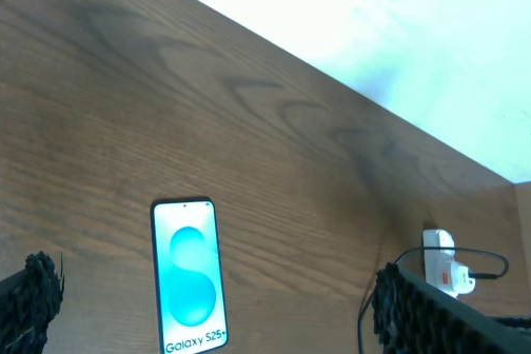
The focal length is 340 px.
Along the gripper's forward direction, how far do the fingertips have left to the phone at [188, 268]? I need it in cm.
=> 20.8 centimetres
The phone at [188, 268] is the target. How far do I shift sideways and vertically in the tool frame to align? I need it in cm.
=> Left 3.1 centimetres and down 18.7 centimetres
